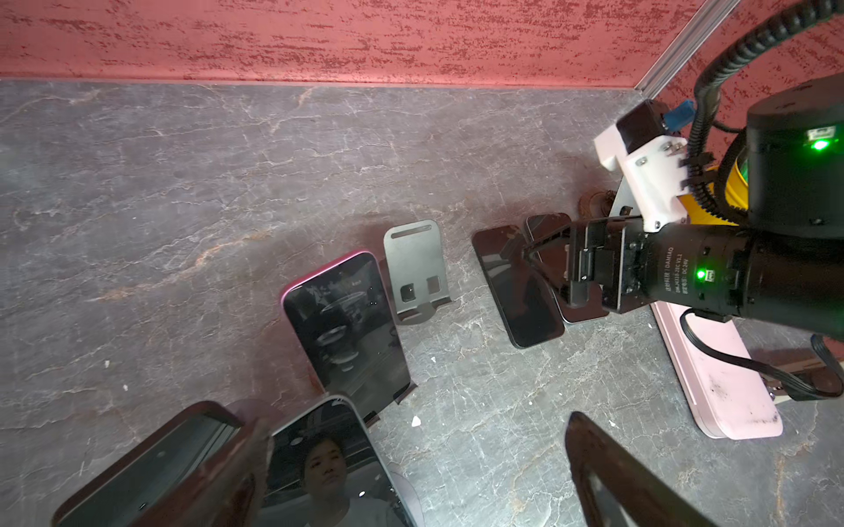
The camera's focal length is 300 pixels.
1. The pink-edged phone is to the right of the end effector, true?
No.
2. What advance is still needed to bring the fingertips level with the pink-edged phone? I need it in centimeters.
11.7
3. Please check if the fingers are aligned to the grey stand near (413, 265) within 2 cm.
No.
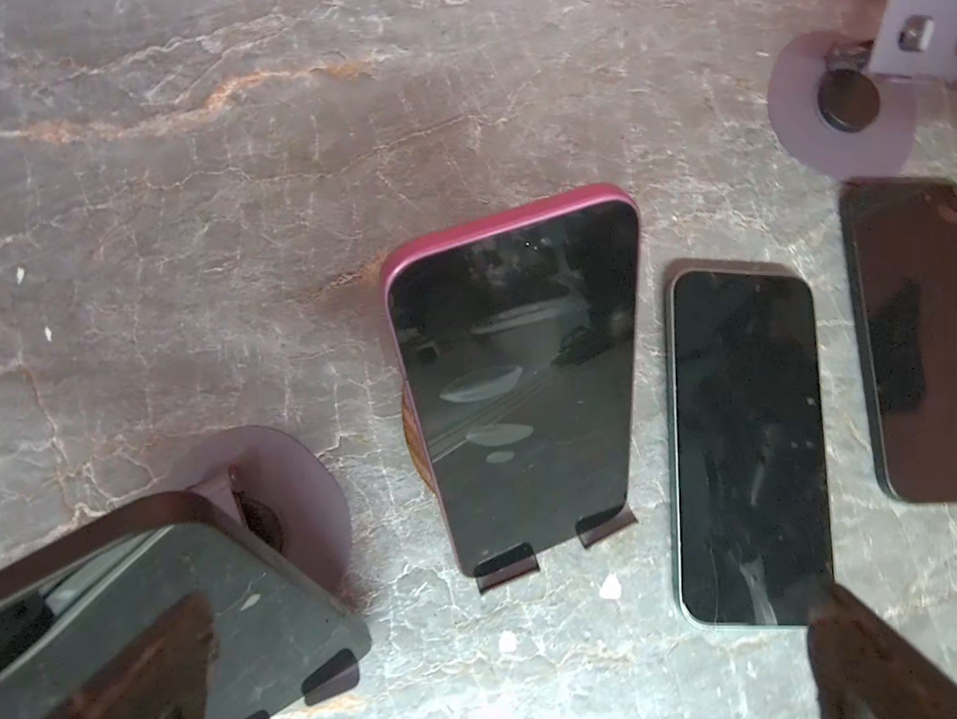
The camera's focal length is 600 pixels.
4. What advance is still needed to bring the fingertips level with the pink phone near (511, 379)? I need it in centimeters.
8.3
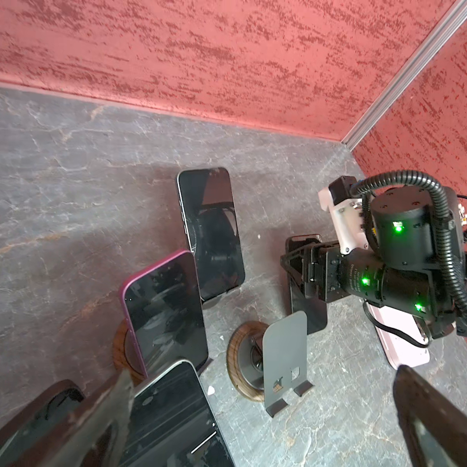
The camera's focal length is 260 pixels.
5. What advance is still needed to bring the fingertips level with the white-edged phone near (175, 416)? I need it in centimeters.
4.9
